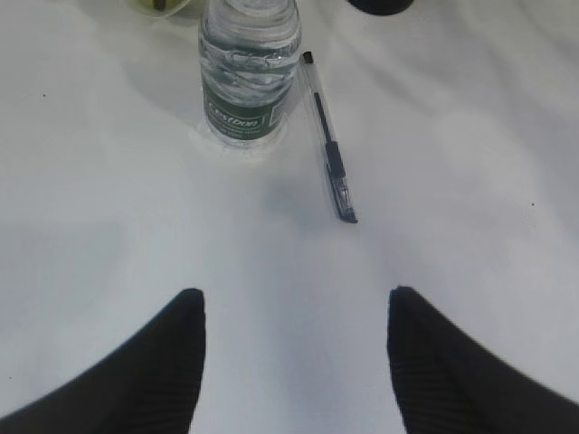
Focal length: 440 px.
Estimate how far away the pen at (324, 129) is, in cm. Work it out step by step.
Real size: about 15.0 cm
Edge pixels: (305, 52), (348, 222)
Apparent size = sqrt((348 - 305)^2 + (222 - 52)^2) = 175 px
Depth = focal length * real size / apparent size = 440 * 15.0 / 175 = 37.7 cm
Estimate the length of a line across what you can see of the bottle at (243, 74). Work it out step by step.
Real size: about 5.7 cm
Edge pixels: (201, 74), (294, 74)
Apparent size = 294 - 201 = 93 px
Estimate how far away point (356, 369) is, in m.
0.32
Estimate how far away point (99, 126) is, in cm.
34.1
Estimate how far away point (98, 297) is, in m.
0.31
